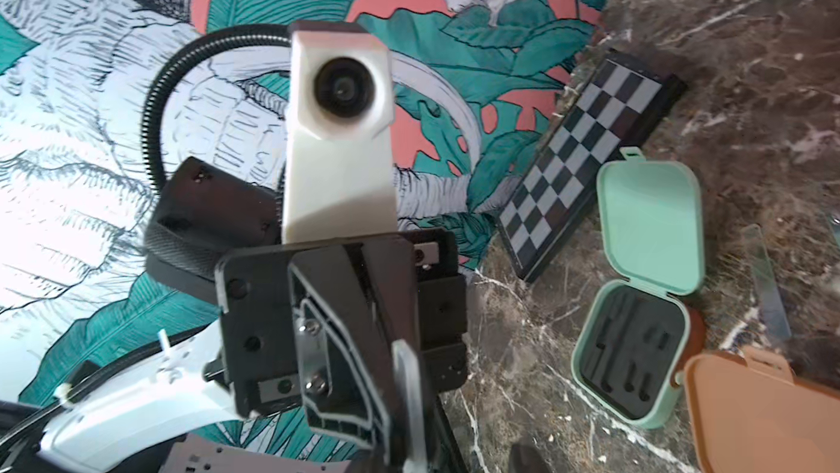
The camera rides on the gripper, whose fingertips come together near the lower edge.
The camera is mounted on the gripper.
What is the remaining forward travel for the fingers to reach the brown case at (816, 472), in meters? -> Something like 0.073 m.
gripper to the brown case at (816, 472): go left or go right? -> right
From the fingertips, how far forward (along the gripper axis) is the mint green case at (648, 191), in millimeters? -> Roughly 264 mm.
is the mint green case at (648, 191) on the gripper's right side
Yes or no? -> Yes.
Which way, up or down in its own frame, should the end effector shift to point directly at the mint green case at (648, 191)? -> You'd move down.
